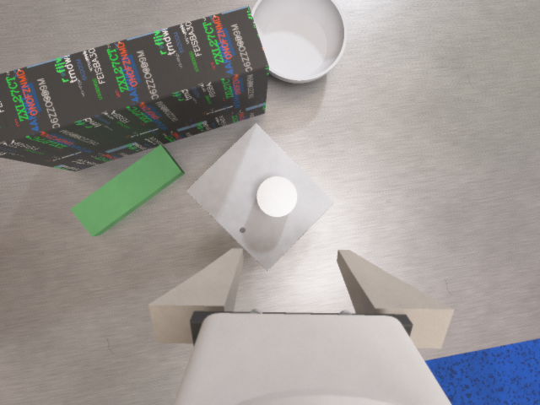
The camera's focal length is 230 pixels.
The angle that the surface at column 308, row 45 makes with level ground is 0 deg.
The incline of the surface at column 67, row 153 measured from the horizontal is 90 deg.
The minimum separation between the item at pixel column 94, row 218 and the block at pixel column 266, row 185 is 1.8 cm.
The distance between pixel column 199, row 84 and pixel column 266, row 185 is 8.0 cm.
